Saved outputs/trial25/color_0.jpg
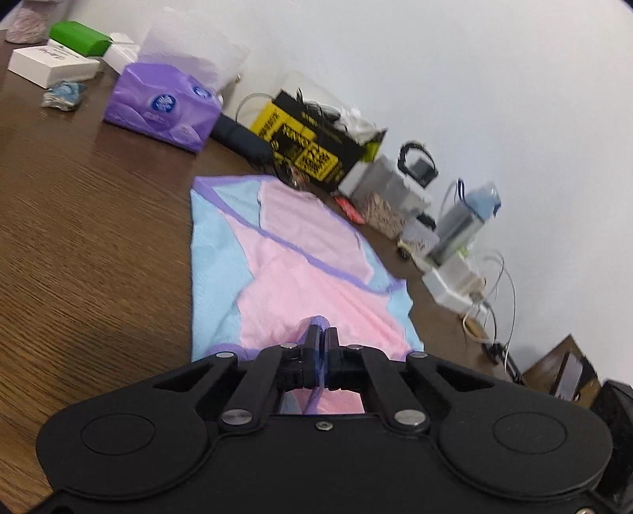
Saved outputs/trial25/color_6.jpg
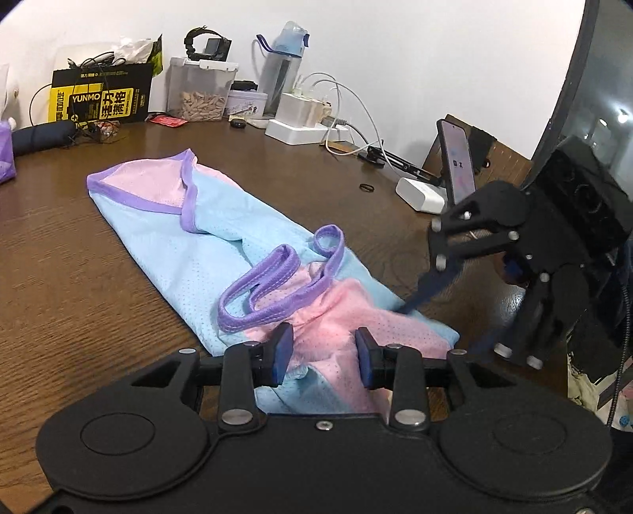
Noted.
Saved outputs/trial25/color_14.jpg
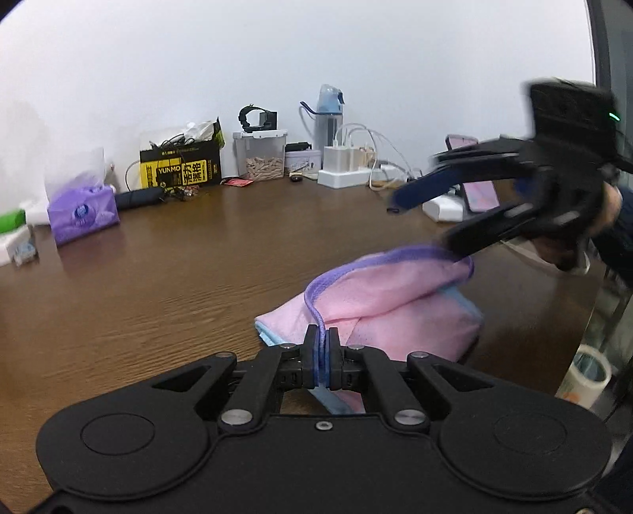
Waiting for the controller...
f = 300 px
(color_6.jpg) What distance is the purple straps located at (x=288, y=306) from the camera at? 15.9 centimeters.
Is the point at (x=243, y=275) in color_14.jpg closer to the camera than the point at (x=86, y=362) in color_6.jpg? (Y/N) N.
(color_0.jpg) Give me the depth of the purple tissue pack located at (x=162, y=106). 26.2 centimeters.
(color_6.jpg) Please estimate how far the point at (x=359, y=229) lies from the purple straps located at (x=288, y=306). 18.1 centimeters.
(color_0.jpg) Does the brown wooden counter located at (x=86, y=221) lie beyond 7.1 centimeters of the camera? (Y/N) Y.
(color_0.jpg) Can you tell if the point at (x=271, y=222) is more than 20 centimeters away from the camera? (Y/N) Y.
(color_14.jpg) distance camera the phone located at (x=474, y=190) 44.8 centimeters.
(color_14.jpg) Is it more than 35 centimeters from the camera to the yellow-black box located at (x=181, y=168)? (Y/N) Y.
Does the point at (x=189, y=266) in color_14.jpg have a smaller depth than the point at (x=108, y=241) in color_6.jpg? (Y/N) N.
